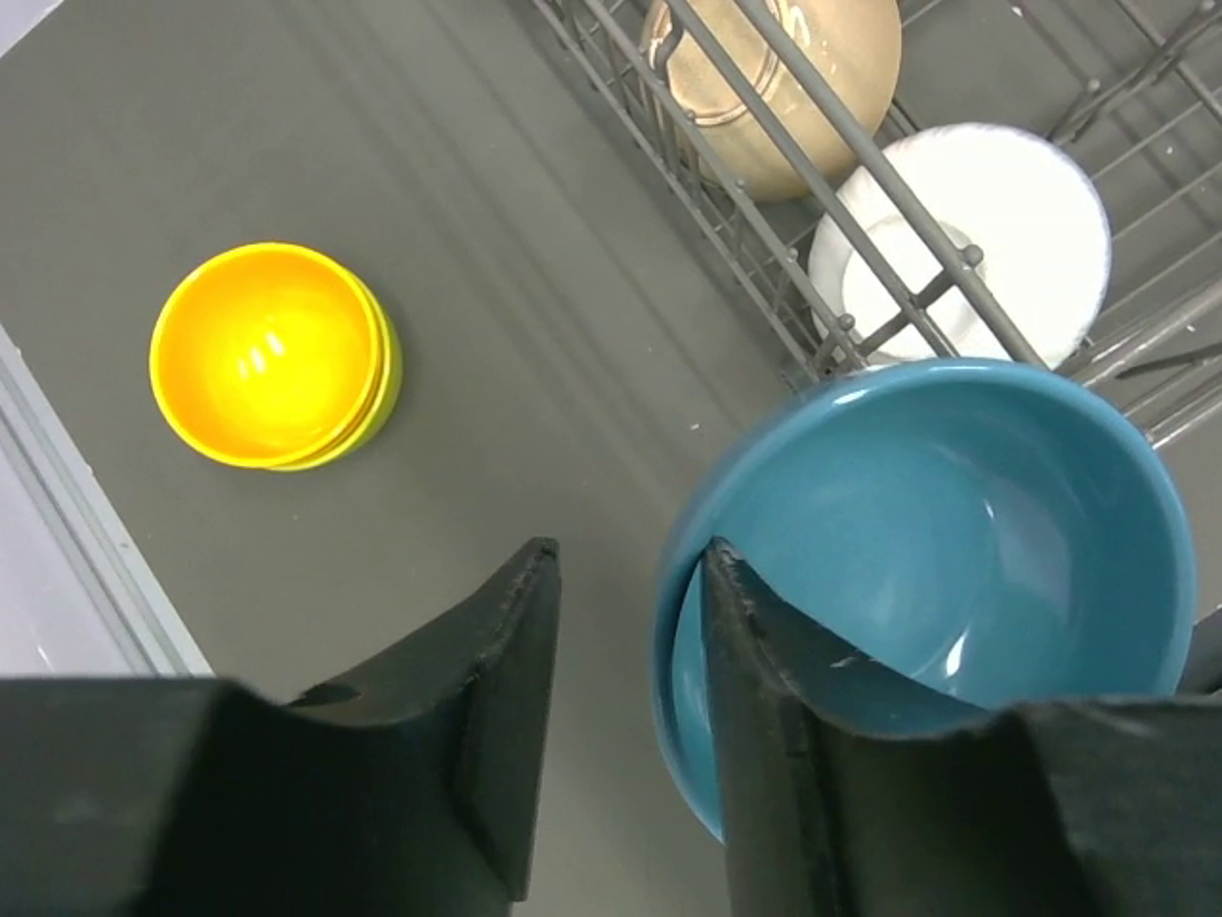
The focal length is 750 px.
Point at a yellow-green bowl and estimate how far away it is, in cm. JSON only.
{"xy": [270, 354], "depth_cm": 38.8}
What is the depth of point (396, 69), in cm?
44.2
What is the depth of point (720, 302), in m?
0.406
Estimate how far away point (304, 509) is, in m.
0.438
